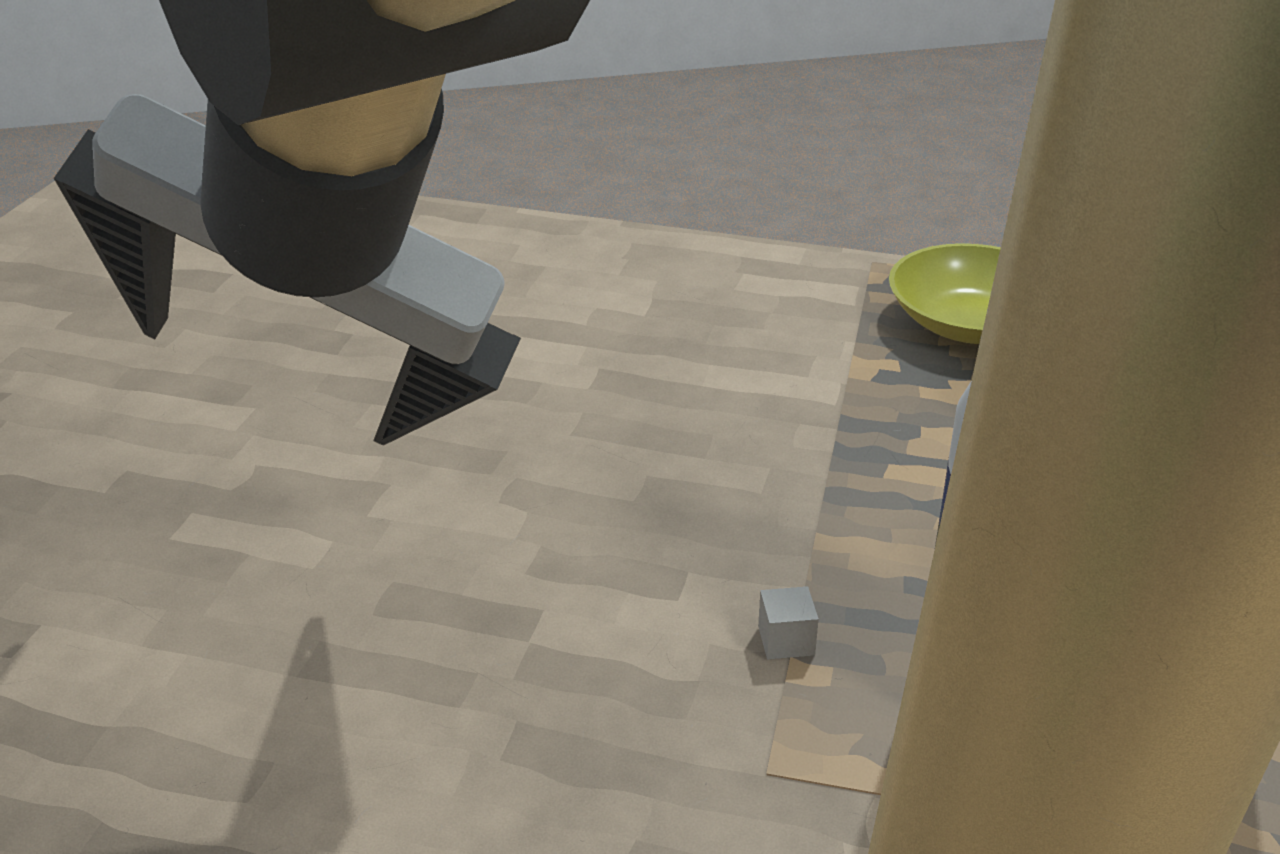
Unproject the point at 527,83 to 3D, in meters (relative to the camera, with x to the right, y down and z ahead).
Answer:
(-0.256, -0.782, 3.189)

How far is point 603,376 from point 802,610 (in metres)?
0.238

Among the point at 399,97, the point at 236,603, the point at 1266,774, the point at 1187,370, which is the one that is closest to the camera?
the point at 1187,370

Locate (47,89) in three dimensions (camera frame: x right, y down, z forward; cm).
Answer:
(-125.2, -71.3, 295.9)

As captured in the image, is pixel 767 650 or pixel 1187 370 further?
pixel 767 650

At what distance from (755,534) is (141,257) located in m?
0.306

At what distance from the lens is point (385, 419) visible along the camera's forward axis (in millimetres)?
590

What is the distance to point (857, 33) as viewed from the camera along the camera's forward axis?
3304 mm

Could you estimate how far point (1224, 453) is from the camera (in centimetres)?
18.3

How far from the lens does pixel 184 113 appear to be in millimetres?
3049

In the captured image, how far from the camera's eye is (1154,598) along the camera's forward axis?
20.0 cm

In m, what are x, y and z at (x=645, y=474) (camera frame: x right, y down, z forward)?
(0.003, 0.024, 0.714)

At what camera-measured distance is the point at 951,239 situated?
2.550 meters

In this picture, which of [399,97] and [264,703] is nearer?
[399,97]

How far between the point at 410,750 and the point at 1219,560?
423mm

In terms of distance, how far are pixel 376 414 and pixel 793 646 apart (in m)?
0.281

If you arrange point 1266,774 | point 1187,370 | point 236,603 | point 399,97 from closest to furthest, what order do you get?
point 1187,370 < point 399,97 < point 1266,774 < point 236,603

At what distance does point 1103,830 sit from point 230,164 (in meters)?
0.310

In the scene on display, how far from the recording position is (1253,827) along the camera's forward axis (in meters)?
0.528

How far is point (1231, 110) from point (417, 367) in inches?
15.88

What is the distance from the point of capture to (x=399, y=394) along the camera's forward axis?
1.841ft

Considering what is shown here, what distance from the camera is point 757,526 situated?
67.9 centimetres
